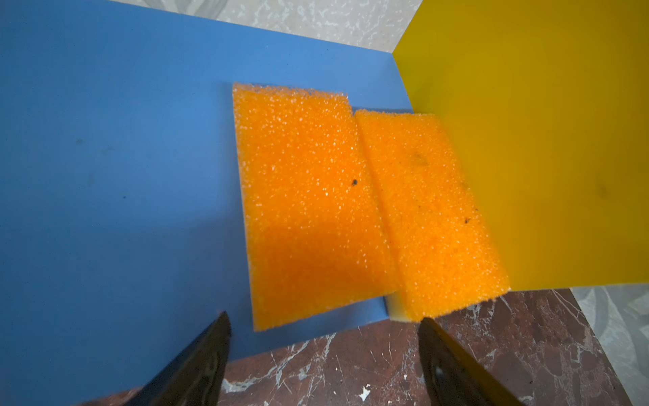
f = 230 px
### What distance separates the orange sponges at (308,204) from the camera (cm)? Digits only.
11.3

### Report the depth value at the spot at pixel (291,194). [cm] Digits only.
11.2

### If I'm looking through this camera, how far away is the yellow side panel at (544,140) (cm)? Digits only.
11.1

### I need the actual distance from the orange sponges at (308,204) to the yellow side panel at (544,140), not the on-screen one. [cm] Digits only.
11.9

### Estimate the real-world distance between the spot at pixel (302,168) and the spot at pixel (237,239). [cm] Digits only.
4.7

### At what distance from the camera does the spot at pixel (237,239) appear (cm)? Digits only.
11.6

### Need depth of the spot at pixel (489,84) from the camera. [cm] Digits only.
13.3

